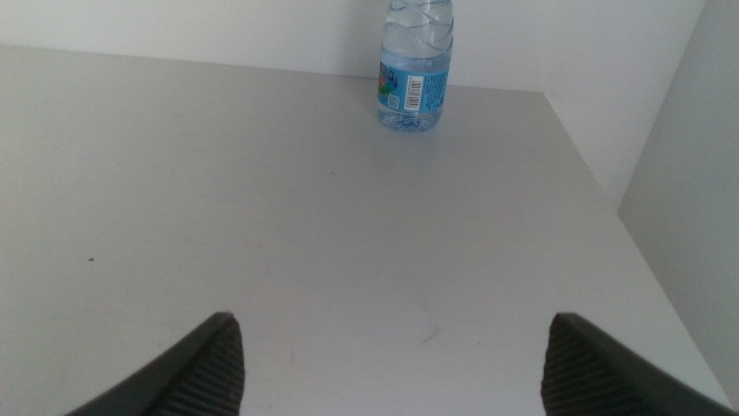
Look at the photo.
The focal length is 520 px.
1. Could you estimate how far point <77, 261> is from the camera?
34 cm
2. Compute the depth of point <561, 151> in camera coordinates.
52 cm
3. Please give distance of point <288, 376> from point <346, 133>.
29 cm
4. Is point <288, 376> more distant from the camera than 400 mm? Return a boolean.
False
